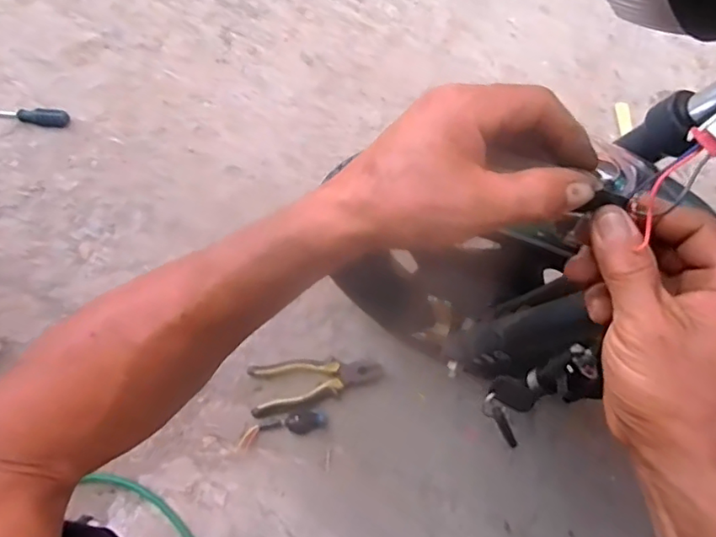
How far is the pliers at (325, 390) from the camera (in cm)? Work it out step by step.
Edge pixels: (259, 380), (377, 362)
True size across the view ≈ 17.6 cm
Size in the image = √((377 − 259)² + (380 − 362)²) = 119 px
Focal length ≈ 540 px
Distance from the camera = focal length × true size / size in the image = 540 × 17.6 / 119 = 79.9 cm
